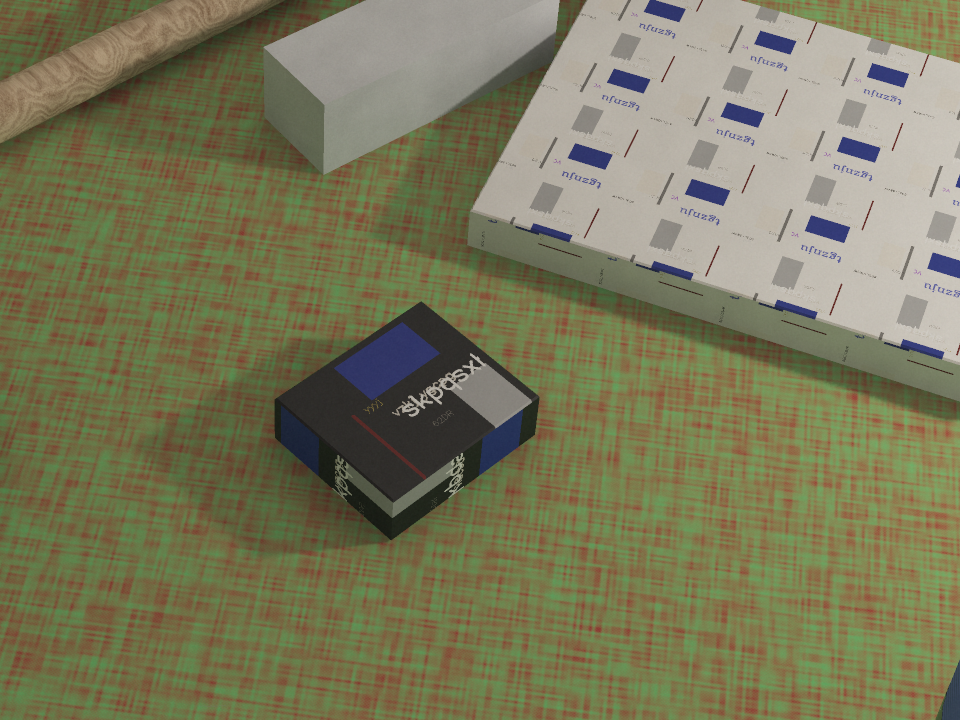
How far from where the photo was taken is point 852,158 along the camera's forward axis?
1.012 m

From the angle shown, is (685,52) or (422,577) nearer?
(422,577)

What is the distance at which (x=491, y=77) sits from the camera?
3.454 feet

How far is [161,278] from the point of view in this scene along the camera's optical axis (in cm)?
96.9

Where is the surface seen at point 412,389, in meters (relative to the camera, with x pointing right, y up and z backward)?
(-0.027, -0.012, -0.902)

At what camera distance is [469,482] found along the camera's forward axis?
0.904 m

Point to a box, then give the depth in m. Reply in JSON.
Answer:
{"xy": [405, 419], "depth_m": 0.892}

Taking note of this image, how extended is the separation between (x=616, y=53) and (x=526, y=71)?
0.046 metres

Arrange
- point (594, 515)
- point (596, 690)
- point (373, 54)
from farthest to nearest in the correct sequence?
1. point (373, 54)
2. point (594, 515)
3. point (596, 690)

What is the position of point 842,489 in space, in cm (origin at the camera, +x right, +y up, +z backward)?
(14.8, -5.3, -91.5)

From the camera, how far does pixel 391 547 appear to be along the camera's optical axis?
2.894 ft

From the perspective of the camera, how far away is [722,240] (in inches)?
38.29

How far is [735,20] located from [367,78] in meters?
0.190

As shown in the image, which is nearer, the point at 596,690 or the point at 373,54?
the point at 596,690

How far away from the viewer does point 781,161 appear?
100.7 cm

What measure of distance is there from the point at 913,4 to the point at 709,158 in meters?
0.185

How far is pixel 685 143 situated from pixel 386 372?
0.196 metres

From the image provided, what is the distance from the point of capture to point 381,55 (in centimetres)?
100.8
